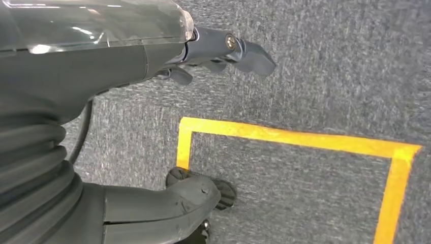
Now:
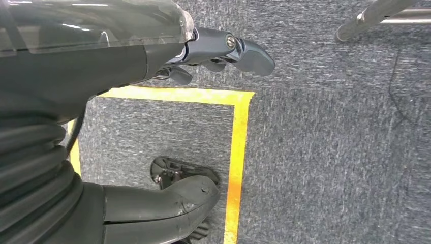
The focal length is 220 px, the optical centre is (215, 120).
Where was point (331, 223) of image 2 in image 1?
out of view
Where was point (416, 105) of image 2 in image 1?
out of view
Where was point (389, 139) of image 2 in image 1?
out of view
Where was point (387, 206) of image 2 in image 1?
out of view
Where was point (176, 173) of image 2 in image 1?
hidden
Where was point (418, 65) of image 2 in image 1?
out of view
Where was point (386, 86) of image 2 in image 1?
out of view
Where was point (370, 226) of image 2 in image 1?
out of view
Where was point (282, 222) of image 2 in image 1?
out of view
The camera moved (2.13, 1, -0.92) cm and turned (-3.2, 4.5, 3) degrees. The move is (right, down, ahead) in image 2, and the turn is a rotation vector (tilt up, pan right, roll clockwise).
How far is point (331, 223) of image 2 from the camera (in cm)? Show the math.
In image 1: out of view, so can't triangulate
Depth ≈ 18.9 cm
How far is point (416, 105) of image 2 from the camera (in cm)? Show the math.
In image 1: out of view, so can't triangulate
Depth ≈ 17.0 cm
